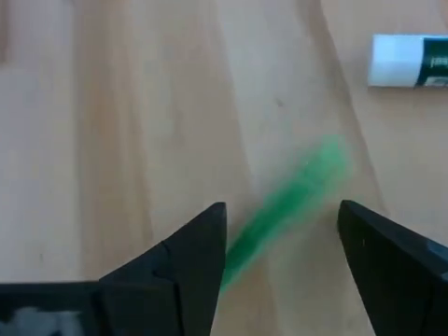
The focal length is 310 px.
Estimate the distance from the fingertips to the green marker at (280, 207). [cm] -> 0.5 cm
